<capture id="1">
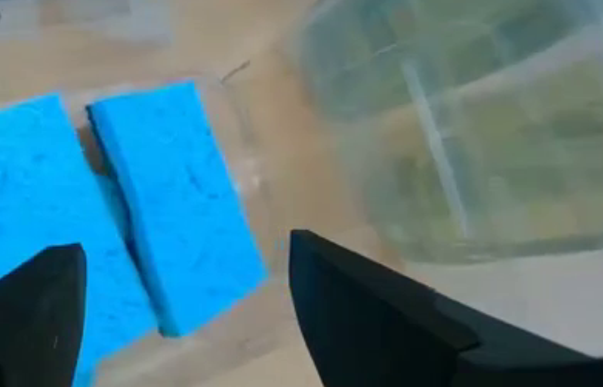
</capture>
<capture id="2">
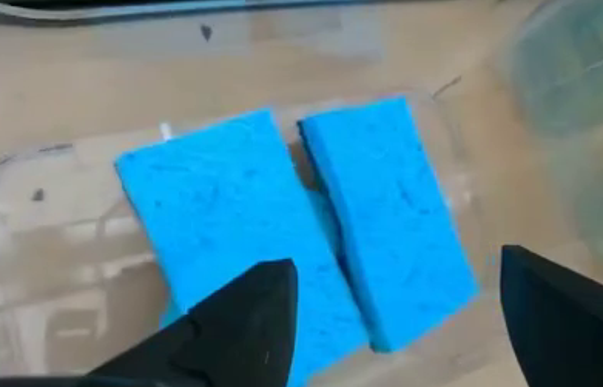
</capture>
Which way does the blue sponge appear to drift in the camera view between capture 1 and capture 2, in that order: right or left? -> right
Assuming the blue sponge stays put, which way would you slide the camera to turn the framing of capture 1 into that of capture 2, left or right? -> left
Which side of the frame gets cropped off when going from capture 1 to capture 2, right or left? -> right
